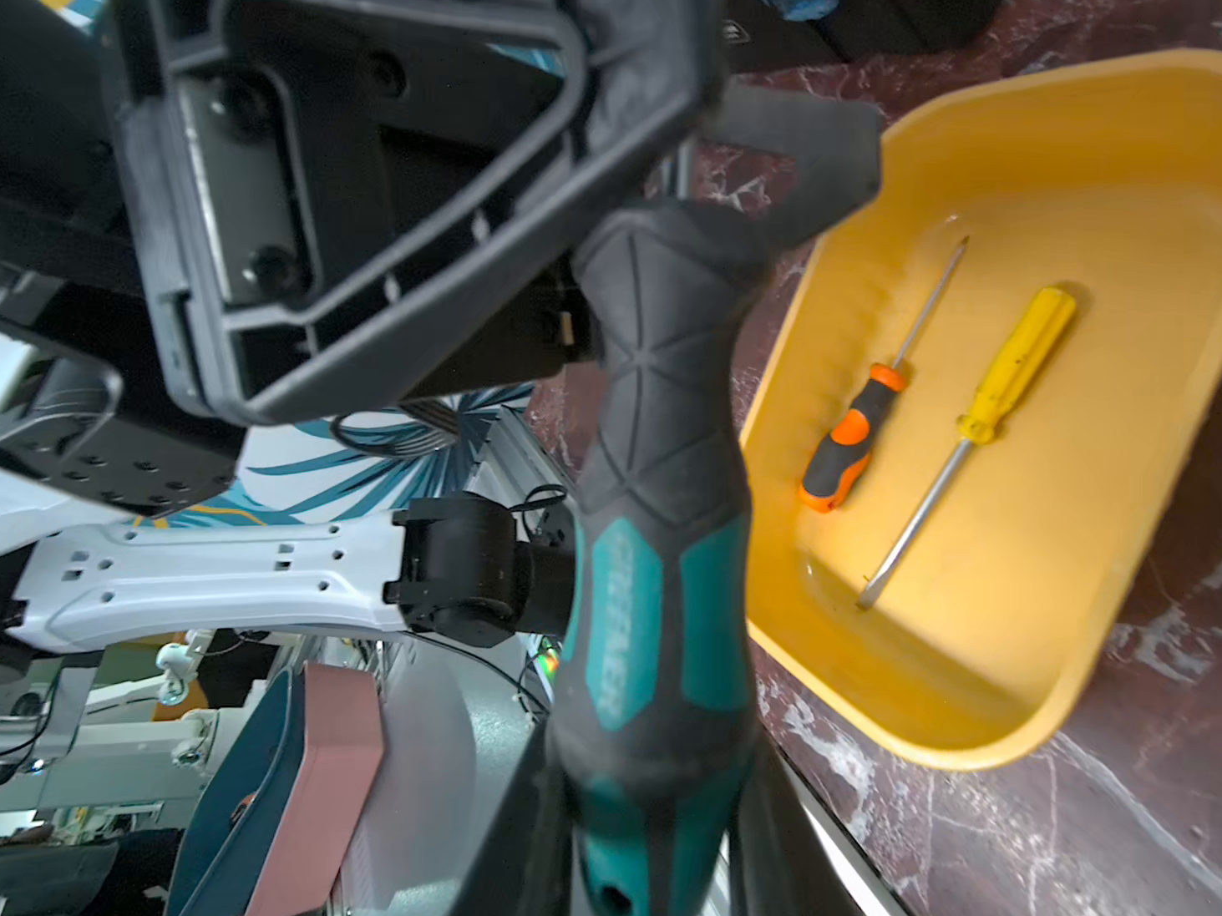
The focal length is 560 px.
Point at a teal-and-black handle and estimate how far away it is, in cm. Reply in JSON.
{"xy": [634, 698], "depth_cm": 7.0}
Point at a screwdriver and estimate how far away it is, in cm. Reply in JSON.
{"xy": [1052, 311], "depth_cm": 23.7}
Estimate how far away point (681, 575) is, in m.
0.070
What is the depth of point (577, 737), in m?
0.072
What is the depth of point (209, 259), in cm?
7.7
